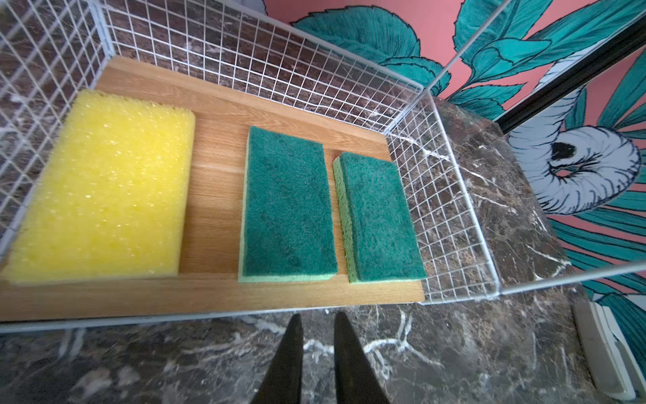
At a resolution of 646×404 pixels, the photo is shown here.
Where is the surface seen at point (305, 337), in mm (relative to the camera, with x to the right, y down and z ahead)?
(-9, 101, 173)

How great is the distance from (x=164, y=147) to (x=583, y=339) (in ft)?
1.749

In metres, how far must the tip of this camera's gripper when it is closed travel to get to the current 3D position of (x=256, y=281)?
0.079

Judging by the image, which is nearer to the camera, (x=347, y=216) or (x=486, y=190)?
(x=347, y=216)

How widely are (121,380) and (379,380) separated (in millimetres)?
174

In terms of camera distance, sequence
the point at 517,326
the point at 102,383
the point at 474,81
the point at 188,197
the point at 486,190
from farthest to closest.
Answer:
the point at 474,81 → the point at 486,190 → the point at 517,326 → the point at 188,197 → the point at 102,383

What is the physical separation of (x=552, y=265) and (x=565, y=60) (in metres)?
0.385

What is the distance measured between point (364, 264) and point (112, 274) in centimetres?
16.1

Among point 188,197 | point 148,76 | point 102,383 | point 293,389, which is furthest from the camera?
point 148,76

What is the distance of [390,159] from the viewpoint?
0.286m

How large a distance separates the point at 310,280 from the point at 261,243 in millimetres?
49

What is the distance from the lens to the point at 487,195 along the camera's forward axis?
1.225 feet

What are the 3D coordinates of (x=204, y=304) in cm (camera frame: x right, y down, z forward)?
(-7.3, 6.6, 14.6)

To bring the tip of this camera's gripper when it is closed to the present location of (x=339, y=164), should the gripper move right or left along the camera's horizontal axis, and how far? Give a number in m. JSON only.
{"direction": "right", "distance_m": 0.022}

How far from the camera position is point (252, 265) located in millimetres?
148

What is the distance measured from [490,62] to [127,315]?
2.078 feet

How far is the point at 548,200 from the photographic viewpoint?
48.9 cm

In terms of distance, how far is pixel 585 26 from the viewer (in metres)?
0.400

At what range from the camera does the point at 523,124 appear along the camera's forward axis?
0.549 metres

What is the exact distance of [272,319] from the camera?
170mm

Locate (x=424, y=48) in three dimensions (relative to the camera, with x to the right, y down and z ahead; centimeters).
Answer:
(19.5, -25.1, 41.2)

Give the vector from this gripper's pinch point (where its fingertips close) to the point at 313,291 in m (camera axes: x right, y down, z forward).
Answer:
(-0.003, 0.019, 0.082)

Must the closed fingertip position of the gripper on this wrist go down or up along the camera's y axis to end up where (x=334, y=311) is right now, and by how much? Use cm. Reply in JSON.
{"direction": "down", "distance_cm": 4.1}

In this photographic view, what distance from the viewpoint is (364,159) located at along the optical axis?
9.20 inches

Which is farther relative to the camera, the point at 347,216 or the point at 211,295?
the point at 347,216

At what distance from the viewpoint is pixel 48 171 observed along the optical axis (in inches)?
4.92
